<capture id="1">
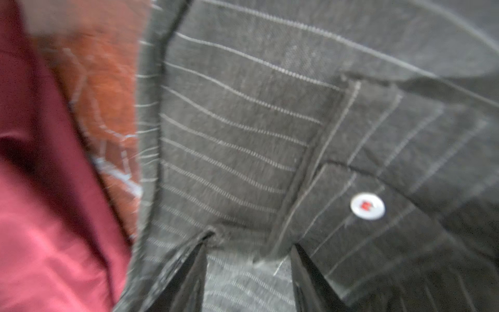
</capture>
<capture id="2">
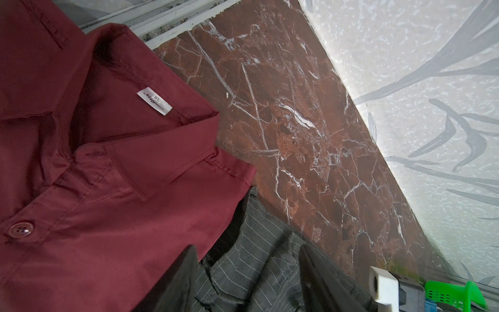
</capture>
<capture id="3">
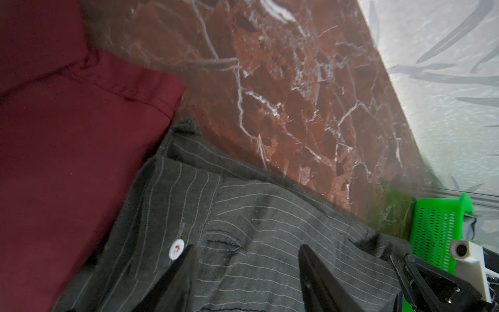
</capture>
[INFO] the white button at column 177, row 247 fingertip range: 2.0 inches.
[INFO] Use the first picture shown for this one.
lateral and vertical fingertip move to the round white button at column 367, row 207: 2.1 inches to the right / 1.3 inches up.
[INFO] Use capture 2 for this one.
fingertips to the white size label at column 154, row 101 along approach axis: 5.4 inches.
